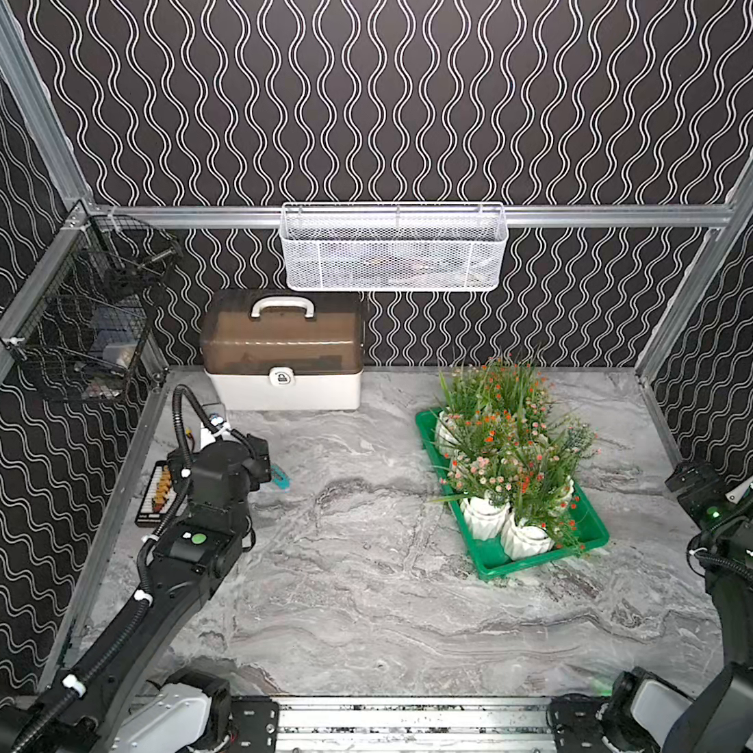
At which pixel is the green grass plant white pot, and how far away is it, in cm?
(466, 398), 100.5 cm
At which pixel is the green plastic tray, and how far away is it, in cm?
(586, 523), 90.4 cm
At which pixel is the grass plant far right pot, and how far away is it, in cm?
(539, 517), 88.2 cm
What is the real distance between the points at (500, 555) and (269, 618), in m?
0.423
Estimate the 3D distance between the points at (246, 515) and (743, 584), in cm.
56.5
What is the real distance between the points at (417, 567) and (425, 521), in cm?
9.3
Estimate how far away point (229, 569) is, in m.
0.604
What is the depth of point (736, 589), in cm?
55.1
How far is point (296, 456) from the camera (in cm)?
106.7
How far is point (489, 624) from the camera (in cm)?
85.8
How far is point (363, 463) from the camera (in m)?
1.057
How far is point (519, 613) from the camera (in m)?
0.870
